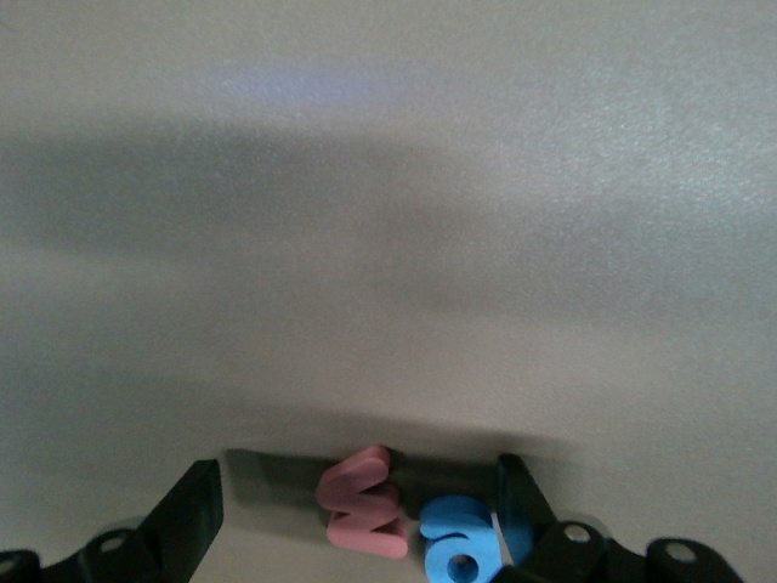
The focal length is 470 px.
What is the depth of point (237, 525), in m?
0.158
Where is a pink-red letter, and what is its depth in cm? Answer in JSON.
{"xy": [363, 515], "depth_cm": 14.4}
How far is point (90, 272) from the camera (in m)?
0.142
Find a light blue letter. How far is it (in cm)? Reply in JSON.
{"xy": [460, 553], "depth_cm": 14.3}
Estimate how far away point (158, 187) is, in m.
0.133
